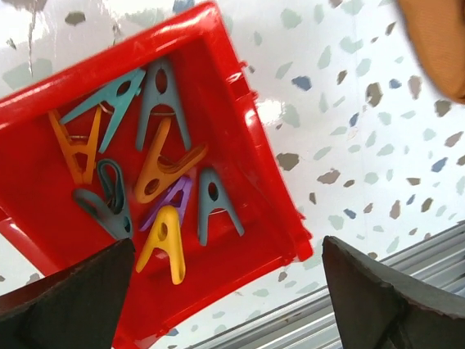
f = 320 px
The brown cloth at column 455, row 26 lies roughly 0.251m from the fingertips.
The small clip at column 107, row 94 lies roughly 0.109m from the fingertips.
